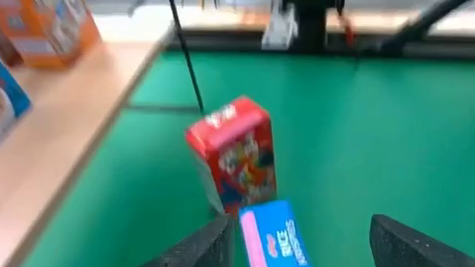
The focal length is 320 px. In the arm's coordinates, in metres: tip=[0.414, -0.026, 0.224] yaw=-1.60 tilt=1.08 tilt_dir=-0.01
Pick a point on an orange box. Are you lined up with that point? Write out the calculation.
Orange box: pixel (43, 18)
Where the gripper would land, going straight down: below the picture
Gap right in the picture: about -0.217 m
Gap up in the picture: about 0.231 m
Picture right, in the arm's axes = (cos(yaw), sin(yaw)) = (cos(-1.60), sin(-1.60)) = (-0.029, -1.000)
Picture up, in the arm's axes = (-sin(yaw), cos(yaw)) = (1.000, -0.029)
Move = gap right * picture right + gap up * picture up = -0.217 * (-0.029, -1.000) + 0.231 * (1.000, -0.029) = (0.237, 0.210) m
Goal = tip + move = (0.414, -0.026) + (0.237, 0.210) = (0.651, 0.184) m
Length of the move = sqrt(0.237^2 + 0.210^2) = 0.317 m
Lined up (within 0.02 m)? 0.317 >= 0.02, so no
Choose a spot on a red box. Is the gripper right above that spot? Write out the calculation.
Red box: pixel (229, 138)
Where the gripper would land, going straight down: below the picture
Gap right in the picture: about -0.052 m
Gap up in the picture: about 0.152 m
Picture right, in the arm's axes = (cos(yaw), sin(yaw)) = (cos(-1.60), sin(-1.60)) = (-0.029, -1.000)
Picture up, in the arm's axes = (-sin(yaw), cos(yaw)) = (1.000, -0.029)
Move = gap right * picture right + gap up * picture up = -0.052 * (-0.029, -1.000) + 0.152 * (1.000, -0.029) = (0.154, 0.048) m
Goal = tip + move = (0.414, -0.026) + (0.154, 0.048) = (0.568, 0.022) m
Length of the move = sqrt(0.154^2 + 0.048^2) = 0.161 m
Lined up (within 0.02 m)? 0.161 >= 0.02, so no
